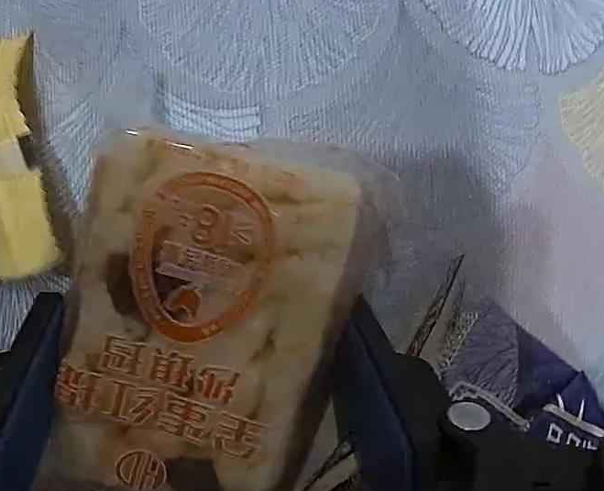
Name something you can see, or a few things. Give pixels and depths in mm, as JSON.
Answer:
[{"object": "orange-stamped cake pack", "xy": [207, 299], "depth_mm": 95}]

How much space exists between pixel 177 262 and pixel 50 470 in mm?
54

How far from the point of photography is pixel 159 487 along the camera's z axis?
0.10 meters

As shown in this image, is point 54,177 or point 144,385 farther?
point 54,177

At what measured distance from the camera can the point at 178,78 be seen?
0.12 m

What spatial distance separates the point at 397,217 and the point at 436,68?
0.114ft

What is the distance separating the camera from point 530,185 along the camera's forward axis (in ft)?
0.41

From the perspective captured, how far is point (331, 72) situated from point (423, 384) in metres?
0.07

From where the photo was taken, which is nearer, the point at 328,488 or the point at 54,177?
the point at 328,488

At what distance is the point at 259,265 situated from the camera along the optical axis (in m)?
0.09

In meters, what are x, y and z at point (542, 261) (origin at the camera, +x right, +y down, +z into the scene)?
(0.058, 0.005, 0.127)

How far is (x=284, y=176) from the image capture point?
0.306 ft

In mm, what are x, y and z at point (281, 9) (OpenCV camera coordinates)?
(-3, -53, 120)

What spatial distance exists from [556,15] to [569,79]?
16mm

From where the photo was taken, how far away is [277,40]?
121 mm

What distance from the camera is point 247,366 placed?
0.10 metres

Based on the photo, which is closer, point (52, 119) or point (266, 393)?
point (266, 393)

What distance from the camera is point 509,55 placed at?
0.400ft
